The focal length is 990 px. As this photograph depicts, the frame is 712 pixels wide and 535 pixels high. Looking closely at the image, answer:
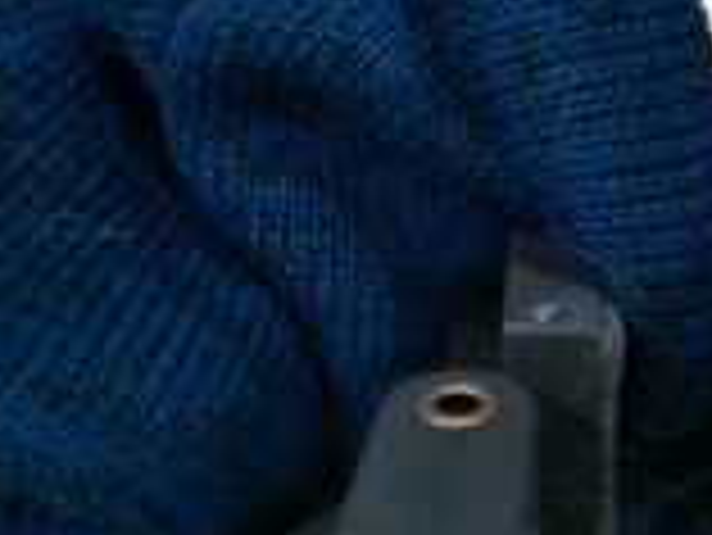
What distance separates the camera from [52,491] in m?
0.08

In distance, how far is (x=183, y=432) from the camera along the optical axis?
89mm

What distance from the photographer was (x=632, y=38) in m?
0.07

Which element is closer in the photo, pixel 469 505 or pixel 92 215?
pixel 469 505

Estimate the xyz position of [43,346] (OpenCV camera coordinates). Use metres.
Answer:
(-0.025, 0.006, 0.088)

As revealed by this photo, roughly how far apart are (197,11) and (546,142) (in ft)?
0.10

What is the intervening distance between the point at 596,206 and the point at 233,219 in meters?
0.03

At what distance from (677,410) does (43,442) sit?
0.167 ft

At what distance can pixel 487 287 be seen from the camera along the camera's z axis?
92 millimetres

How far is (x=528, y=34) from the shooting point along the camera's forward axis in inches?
3.03

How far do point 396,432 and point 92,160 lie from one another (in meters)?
0.04

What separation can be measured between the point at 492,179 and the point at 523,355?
1.8 cm

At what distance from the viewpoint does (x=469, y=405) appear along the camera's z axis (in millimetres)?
72

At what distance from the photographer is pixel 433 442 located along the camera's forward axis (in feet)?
0.22

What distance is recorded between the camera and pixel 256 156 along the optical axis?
90 millimetres

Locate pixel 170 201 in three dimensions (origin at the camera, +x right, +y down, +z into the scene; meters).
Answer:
(-0.016, -0.006, 0.095)

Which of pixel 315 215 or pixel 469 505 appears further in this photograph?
pixel 315 215

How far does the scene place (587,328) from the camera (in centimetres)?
7.4

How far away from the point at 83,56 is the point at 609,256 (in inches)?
2.00

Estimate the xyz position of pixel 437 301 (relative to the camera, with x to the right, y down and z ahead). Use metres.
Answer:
(0.008, 0.003, 0.094)
